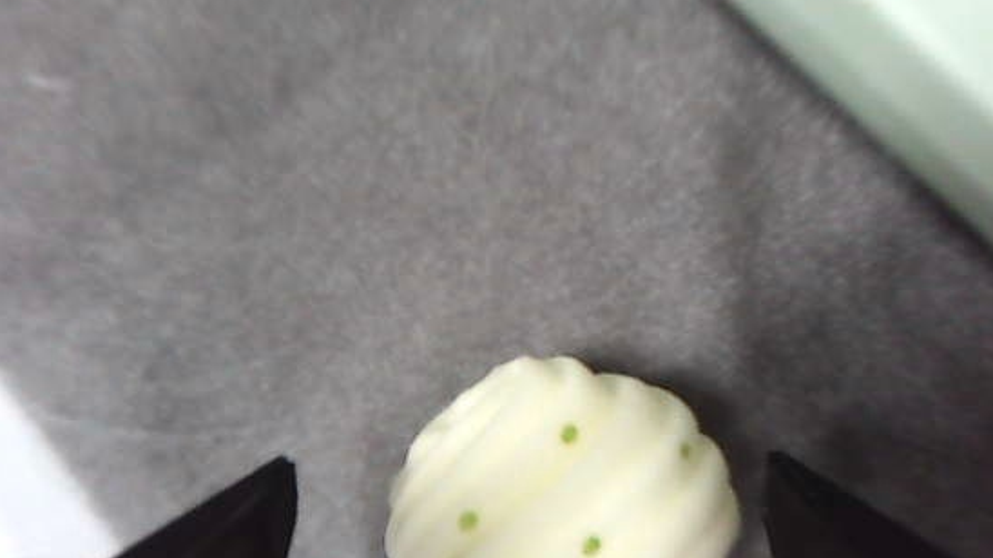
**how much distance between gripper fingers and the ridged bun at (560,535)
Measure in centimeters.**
1.0

